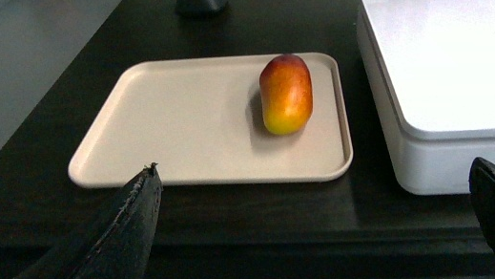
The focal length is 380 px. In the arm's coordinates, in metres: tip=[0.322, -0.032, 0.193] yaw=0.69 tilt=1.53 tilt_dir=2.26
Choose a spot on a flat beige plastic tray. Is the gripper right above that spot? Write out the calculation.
Flat beige plastic tray: pixel (173, 134)
Where the gripper would land: below the picture
Error right in the picture ≈ -0.143 m
Error up in the picture ≈ 0.272 m
Picture right, in the arm's axes = (cos(yaw), sin(yaw)) = (cos(0.69), sin(0.69)) = (0.771, 0.637)
Picture up, in the arm's axes = (-sin(yaw), cos(yaw)) = (-0.637, 0.771)
Move = error right × picture right + error up × picture up = -0.143 × (0.771, 0.637) + 0.272 × (-0.637, 0.771) = (-0.284, 0.119) m
Goal = tip + move = (0.322, -0.032) + (-0.284, 0.119) = (0.038, 0.087) m
Length of the move = √((-0.284)² + 0.119²) = 0.308 m
Lined up (within 0.02 m)? 0.308 ≥ 0.02, so no
